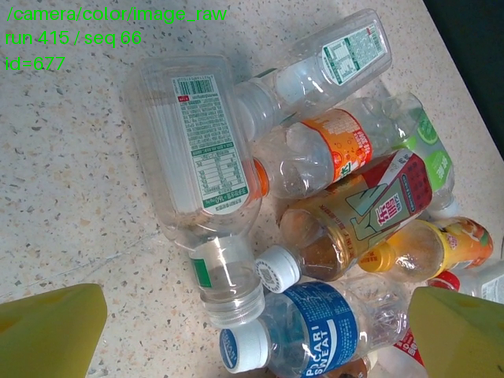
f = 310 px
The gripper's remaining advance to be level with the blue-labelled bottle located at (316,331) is 68 mm.
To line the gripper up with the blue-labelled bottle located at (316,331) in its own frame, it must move 100 mm down.
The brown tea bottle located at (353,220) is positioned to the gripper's right.
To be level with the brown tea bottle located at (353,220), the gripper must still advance 122 mm.
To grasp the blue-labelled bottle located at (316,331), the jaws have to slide right.
